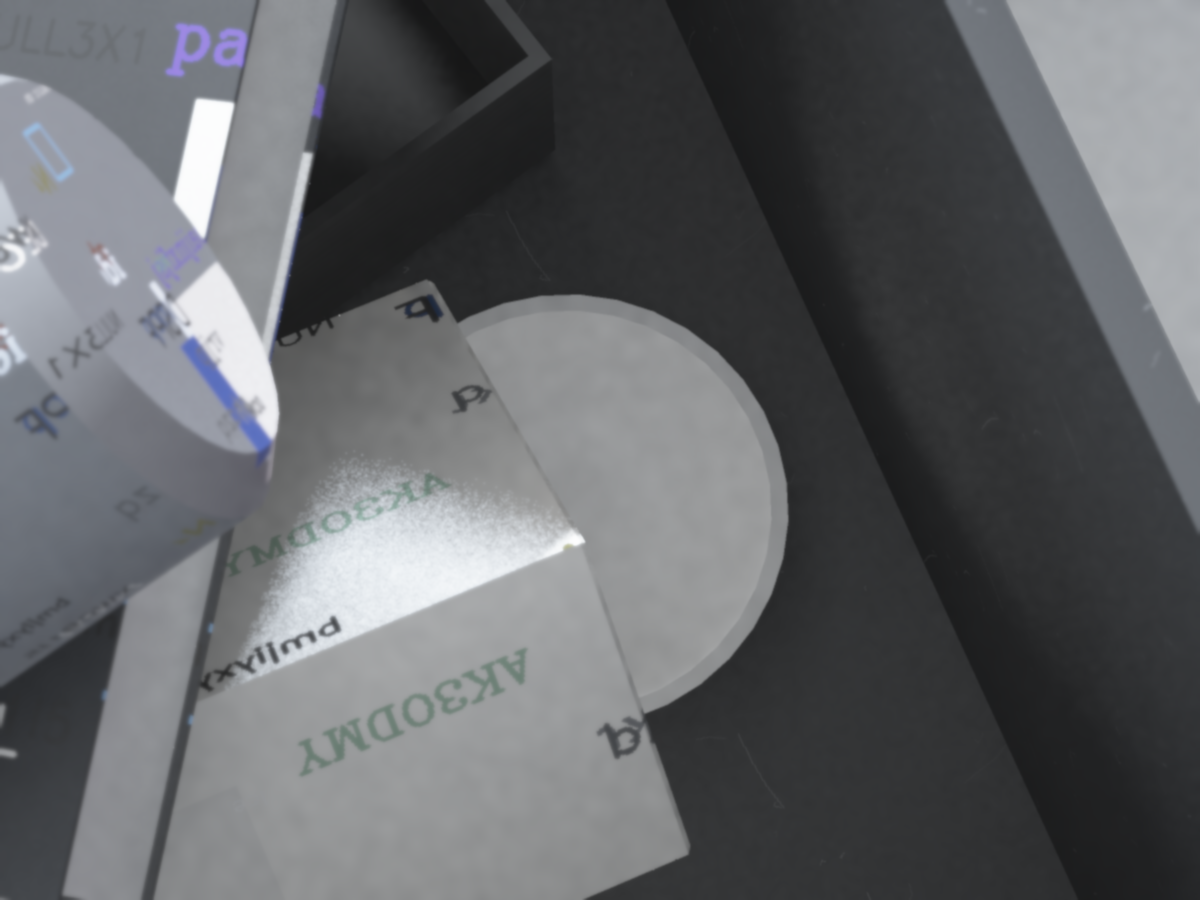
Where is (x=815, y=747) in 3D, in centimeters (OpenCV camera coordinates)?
(4.0, 5.5, 69.4)

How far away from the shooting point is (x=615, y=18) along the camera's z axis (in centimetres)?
72.5

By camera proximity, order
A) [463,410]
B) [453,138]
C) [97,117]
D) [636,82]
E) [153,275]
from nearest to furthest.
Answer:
[153,275]
[97,117]
[463,410]
[453,138]
[636,82]

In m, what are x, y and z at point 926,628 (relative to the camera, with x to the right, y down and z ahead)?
(0.061, 0.033, 0.699)

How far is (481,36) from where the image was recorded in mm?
689

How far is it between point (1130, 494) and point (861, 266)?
13.6 centimetres

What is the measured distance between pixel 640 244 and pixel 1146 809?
0.176 metres

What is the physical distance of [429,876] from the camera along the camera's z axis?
0.586 meters

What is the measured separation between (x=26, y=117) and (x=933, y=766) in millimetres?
276

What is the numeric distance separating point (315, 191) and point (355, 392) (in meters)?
0.100

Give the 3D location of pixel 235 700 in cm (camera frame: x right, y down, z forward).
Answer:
(-5.4, 3.7, 56.0)

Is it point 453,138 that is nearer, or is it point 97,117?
point 97,117

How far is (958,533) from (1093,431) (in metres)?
0.137

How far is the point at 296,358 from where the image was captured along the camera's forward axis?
24.94 inches

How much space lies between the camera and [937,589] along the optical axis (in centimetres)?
69.8

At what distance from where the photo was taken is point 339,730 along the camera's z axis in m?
0.568

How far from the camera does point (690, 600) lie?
0.692 meters

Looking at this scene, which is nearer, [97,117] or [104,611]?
[104,611]

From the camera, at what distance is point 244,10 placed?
1.731 ft

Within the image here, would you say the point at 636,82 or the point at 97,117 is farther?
the point at 636,82

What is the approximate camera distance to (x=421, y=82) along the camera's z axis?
71.4cm

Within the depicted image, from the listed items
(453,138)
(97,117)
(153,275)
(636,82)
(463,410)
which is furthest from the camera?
(636,82)
